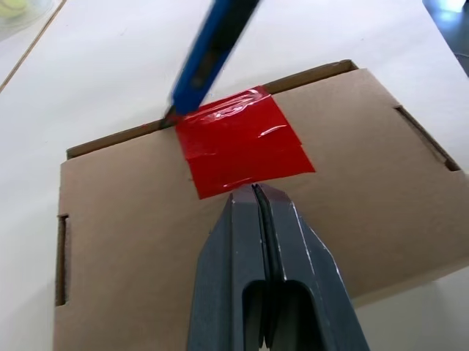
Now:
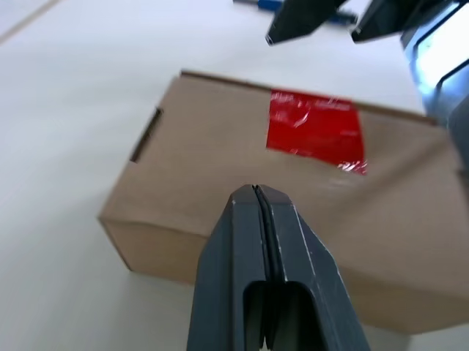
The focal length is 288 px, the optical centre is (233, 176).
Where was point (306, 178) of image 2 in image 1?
hidden
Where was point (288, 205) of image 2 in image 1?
on the gripper
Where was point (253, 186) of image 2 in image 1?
on the gripper
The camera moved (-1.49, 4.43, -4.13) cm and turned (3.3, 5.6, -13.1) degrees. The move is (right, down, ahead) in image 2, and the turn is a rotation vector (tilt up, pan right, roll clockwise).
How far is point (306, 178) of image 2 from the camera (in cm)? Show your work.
Same point in image 1: hidden, so can't triangulate
Depth ≈ 11.9 cm
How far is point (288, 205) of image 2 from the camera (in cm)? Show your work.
Same point in image 1: it moves with the camera, so can't triangulate
Depth ≈ 7.3 cm
